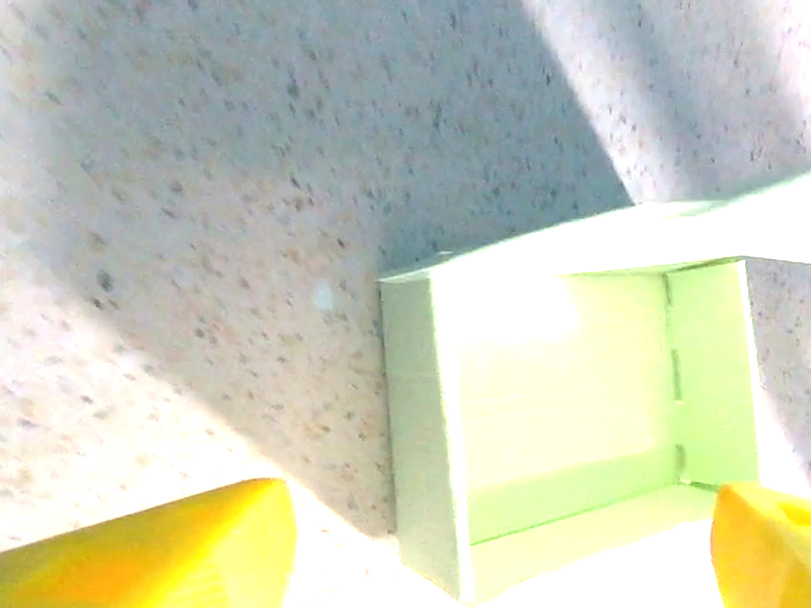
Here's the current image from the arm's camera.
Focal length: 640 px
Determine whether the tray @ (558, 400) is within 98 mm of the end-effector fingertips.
no

